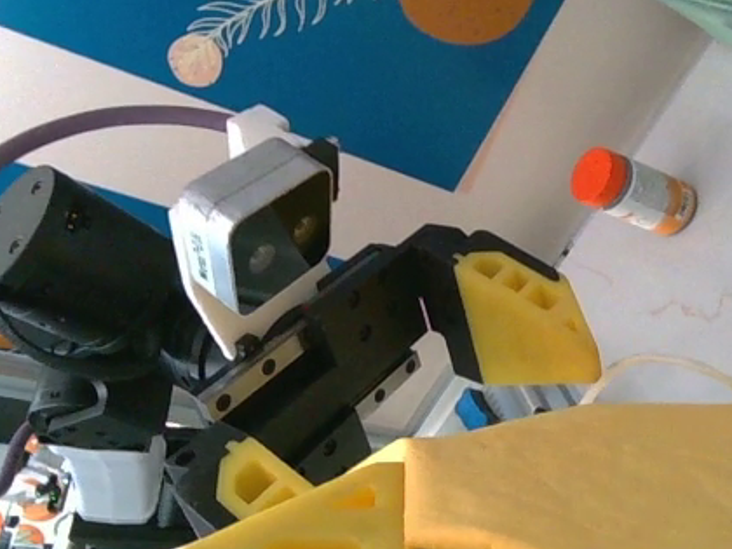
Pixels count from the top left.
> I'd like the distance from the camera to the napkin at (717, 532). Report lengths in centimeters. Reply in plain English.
Relative to the camera, the napkin at (717, 532) sits at a depth of 6.4 centimeters.
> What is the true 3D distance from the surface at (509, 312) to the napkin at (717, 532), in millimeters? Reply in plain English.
The real-world distance between the surface at (509, 312) and the napkin at (717, 532) is approximately 181 millimeters.
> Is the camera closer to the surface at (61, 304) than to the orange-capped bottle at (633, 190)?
Yep
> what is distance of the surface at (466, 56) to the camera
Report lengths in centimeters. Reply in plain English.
Seen from the camera, the surface at (466, 56) lies at a depth of 67.5 centimeters.
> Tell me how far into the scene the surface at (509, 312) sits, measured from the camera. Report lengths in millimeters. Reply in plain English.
The surface at (509, 312) has a depth from the camera of 243 millimeters.
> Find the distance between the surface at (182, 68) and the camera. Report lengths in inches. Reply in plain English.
The z-distance from the camera to the surface at (182, 68) is 25.0 inches.
